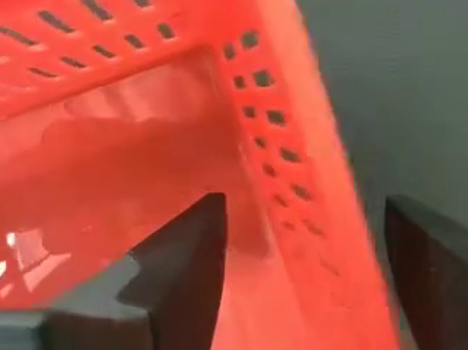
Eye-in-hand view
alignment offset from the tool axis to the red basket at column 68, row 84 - Left by 6.6 cm and up by 2.3 cm
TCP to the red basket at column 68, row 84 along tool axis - 3.2 cm
